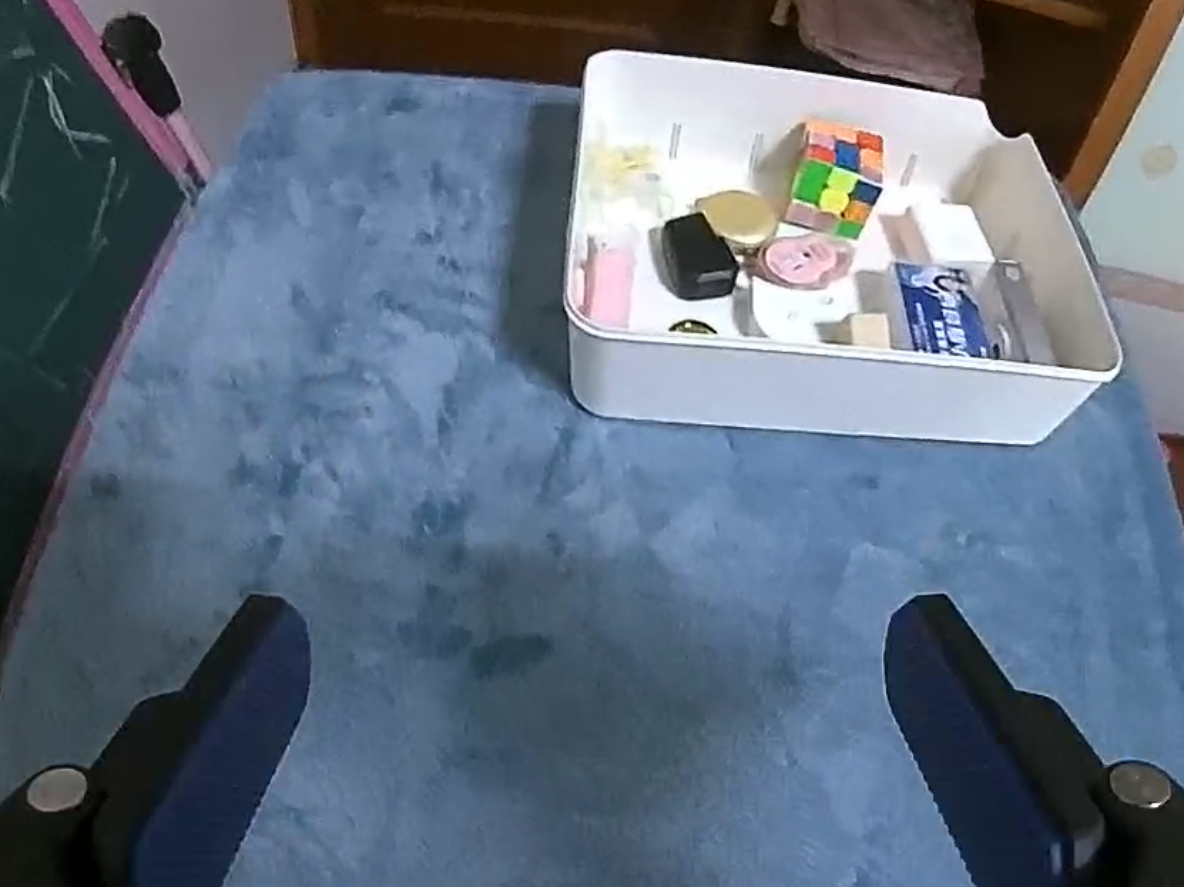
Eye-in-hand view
Find the true width of the colourful puzzle cube located at [842, 171]. Measure in millimetres. A rough figure will do. Return JSON.
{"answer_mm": 57}

depth from camera for the colourful puzzle cube located at [842, 171]
Measure in millimetres. A rough figure will do. Return JSON.
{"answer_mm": 535}

What's the depth of the white box located at [724, 127] in this frame (millimetres)? A rough figure will do. Return JSON.
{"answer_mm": 586}

